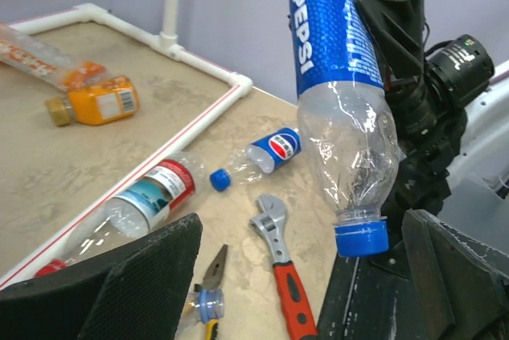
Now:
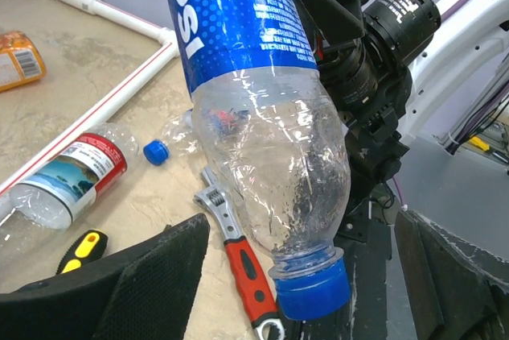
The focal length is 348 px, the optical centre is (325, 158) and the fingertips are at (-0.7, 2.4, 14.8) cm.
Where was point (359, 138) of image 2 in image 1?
[416, 166]
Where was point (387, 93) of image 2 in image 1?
[445, 130]
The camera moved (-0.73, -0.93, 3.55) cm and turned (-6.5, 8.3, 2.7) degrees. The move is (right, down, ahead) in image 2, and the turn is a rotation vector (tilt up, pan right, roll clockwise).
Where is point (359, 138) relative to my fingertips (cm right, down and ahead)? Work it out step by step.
Same point in image 1: (416, 166)
Lens distortion: too large to triangulate
Depth ≈ 37.3 cm
Right of the camera = (x - centre x) * depth / focal length = (359 - 325) * 37.3 / 348 = 3.6 cm
Down from the camera = (y - centre y) * depth / focal length = (138 - 158) * 37.3 / 348 = -2.1 cm
From the fingertips = (right, down, depth) - fingertips = (3.6, -2.1, 37.3) - (-0.7, 2.4, 14.8) = (4.3, -4.5, 22.5) cm
Between the fingers? no
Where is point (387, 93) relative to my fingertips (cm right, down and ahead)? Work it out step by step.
Same point in image 1: (445, 130)
Lens distortion: too large to triangulate
Depth ≈ 33.1 cm
Right of the camera = (x - centre x) * depth / focal length = (387 - 325) * 33.1 / 348 = 5.9 cm
Down from the camera = (y - centre y) * depth / focal length = (93 - 158) * 33.1 / 348 = -6.2 cm
From the fingertips = (right, down, depth) - fingertips = (5.9, -6.2, 33.1) - (-0.7, 2.4, 14.8) = (6.6, -8.6, 18.3) cm
Between the fingers? no
